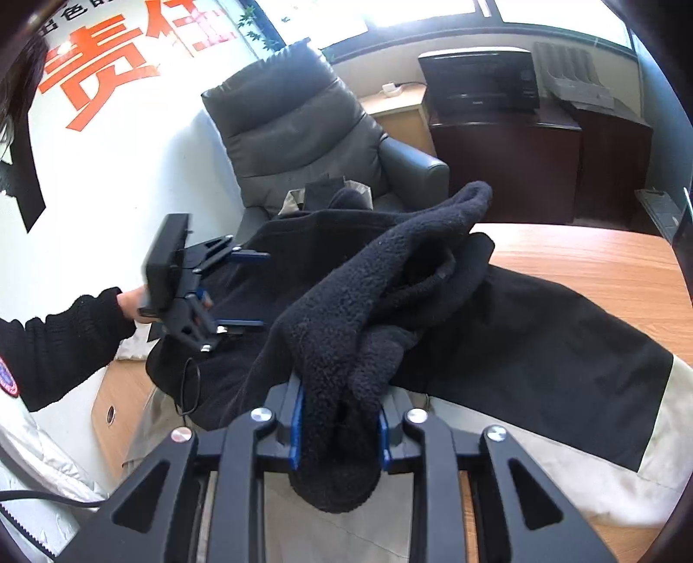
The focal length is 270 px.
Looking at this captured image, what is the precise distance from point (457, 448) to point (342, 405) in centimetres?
4.5

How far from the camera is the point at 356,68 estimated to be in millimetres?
1120

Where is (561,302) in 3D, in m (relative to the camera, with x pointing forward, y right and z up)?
(0.198, 0.228, -0.010)

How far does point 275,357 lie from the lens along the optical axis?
123 millimetres

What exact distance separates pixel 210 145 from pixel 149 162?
0.307 meters

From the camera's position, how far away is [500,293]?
0.237 meters

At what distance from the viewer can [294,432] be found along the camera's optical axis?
0.079 metres

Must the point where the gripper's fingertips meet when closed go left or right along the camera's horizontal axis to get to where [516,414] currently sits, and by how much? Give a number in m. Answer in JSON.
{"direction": "right", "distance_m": 0.150}

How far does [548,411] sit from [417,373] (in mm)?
132

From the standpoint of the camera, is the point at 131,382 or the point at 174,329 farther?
the point at 131,382

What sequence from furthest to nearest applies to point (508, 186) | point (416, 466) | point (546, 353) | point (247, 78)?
point (508, 186)
point (247, 78)
point (546, 353)
point (416, 466)

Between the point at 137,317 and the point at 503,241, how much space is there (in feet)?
1.615

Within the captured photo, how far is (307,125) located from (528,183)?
0.963 meters

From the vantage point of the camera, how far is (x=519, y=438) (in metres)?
0.156

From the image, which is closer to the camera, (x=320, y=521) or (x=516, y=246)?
(x=320, y=521)

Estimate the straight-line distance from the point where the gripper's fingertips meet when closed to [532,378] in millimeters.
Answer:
183

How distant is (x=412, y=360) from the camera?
0.782 ft

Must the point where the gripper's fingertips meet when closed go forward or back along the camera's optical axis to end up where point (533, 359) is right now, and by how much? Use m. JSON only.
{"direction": "forward", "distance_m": 0.058}

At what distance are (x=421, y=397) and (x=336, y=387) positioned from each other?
6.20 inches

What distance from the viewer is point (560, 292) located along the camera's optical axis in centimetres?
20.4

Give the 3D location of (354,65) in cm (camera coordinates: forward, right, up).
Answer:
(110.5, 10.2, 129.5)

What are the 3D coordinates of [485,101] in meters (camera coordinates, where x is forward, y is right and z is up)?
(0.776, 0.628, 0.809)

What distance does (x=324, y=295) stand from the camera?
0.111 m

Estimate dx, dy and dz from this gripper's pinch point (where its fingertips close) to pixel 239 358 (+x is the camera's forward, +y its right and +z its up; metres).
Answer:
(0.203, -0.131, -0.051)

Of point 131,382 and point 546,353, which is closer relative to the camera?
point 546,353

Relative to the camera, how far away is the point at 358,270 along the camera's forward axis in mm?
113

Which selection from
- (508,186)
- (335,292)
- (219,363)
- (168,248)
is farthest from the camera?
(508,186)
